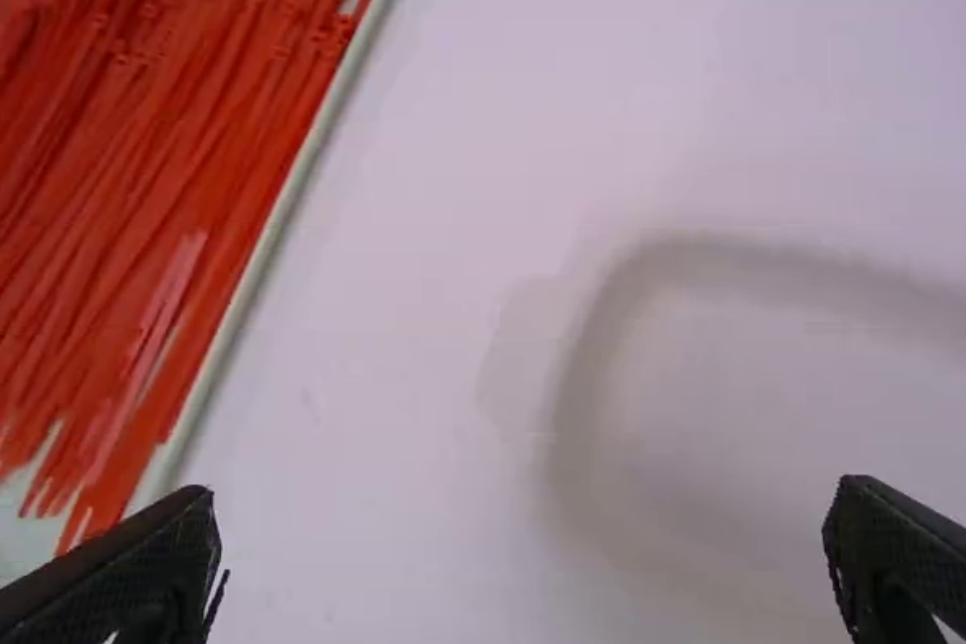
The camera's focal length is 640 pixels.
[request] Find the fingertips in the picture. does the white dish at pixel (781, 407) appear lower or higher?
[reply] higher
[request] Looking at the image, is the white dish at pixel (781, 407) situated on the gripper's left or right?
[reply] right
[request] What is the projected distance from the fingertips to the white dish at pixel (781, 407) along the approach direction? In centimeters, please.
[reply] ~13.5 cm
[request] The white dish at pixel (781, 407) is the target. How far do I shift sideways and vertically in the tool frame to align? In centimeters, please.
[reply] right 10.1 cm and down 8.1 cm
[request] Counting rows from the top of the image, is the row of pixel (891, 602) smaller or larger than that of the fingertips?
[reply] larger
